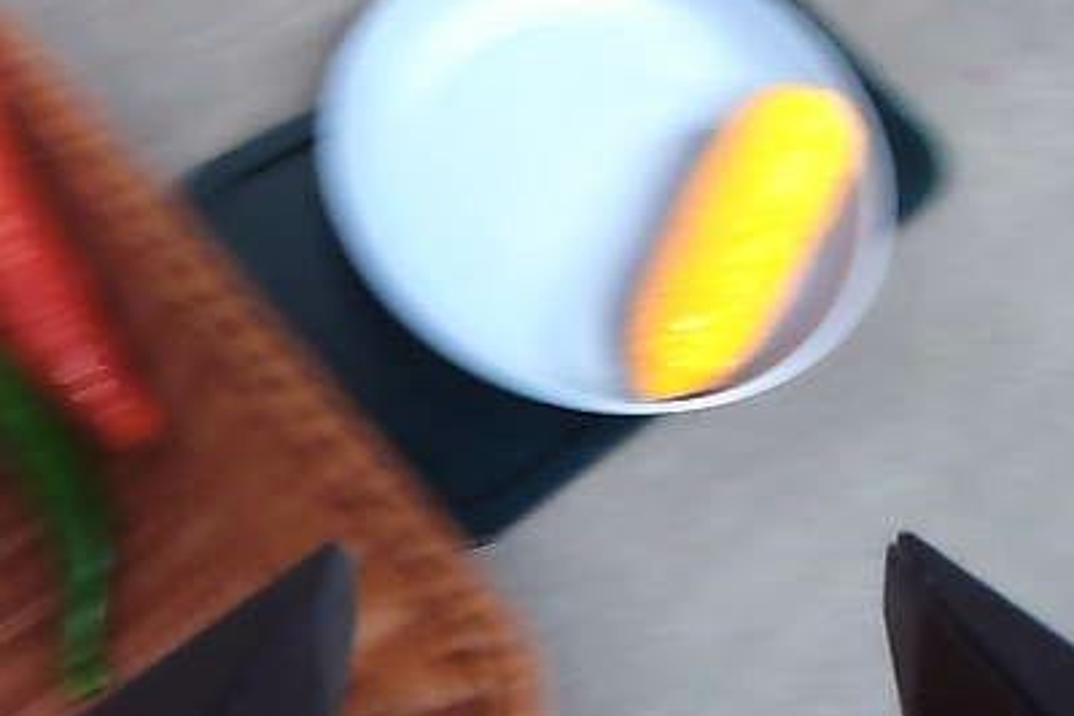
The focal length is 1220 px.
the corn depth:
421 mm
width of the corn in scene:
58 mm
